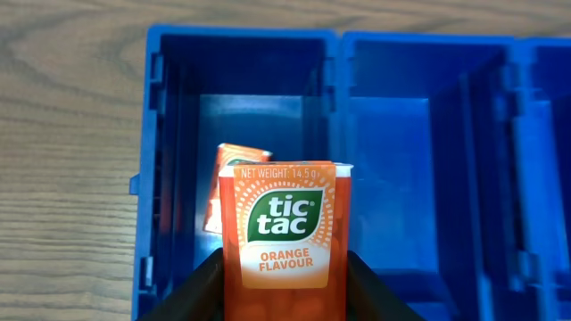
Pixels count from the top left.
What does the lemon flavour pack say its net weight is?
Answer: It's orange flavour, and says 14.5 g.
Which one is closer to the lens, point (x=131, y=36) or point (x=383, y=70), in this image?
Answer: point (x=383, y=70)
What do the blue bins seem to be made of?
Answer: They seem to be made of plastic.
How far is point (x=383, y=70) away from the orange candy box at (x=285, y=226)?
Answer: roughly 14.9 centimeters
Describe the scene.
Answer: A gripper holds an orange Tic Tac pack above a blue bin, where another orange and white pack is lying. More blue bins stand to the right, and they look empty where visible. Everything sits on a wood-grain surface.
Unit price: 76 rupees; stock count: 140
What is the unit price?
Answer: 76 rupees
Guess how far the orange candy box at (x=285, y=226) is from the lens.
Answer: roughly 8.0 centimeters
